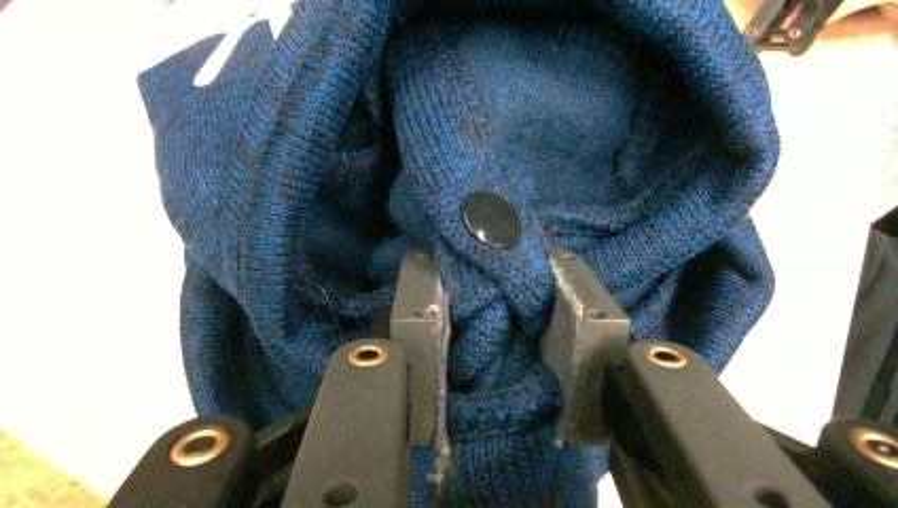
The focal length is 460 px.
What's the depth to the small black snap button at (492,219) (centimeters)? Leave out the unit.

9

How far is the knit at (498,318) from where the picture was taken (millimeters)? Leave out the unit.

92

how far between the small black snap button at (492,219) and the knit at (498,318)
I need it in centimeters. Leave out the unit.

2

